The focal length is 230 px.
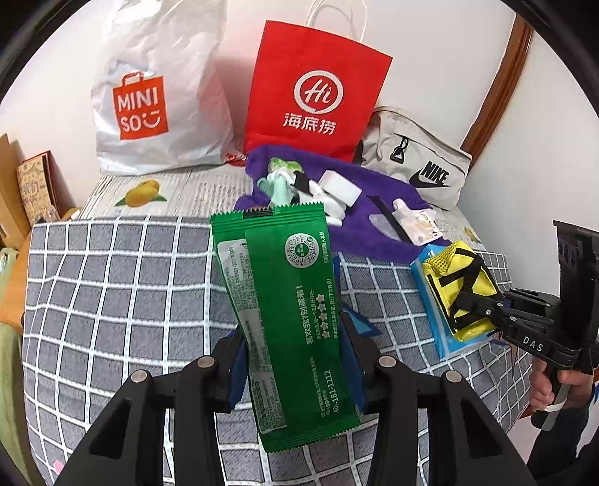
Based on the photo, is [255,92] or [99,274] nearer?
[99,274]

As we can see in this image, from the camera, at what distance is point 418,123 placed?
0.392 m

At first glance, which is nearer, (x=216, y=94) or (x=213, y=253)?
(x=213, y=253)

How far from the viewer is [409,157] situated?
1.385 ft

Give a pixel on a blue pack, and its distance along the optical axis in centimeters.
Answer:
(436, 325), 26.0 centimeters

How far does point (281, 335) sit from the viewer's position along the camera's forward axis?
3.83 inches

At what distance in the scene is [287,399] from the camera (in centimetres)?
9.4

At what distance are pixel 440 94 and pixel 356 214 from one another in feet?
1.669

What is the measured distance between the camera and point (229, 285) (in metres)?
0.096

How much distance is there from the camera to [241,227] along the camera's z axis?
0.323 ft

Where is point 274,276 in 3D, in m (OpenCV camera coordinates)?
(-0.009, 0.007, 0.100)

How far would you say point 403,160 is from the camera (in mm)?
424

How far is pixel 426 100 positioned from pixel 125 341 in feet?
2.613

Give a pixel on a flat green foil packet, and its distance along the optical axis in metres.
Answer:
(288,284), 0.101 metres

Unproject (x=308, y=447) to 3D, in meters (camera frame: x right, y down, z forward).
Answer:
(0.011, 0.168, 0.155)

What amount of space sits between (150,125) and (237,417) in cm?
36.2

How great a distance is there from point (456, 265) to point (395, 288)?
114 millimetres

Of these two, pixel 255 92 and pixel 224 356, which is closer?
pixel 224 356

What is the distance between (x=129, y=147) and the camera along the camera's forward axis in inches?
9.82
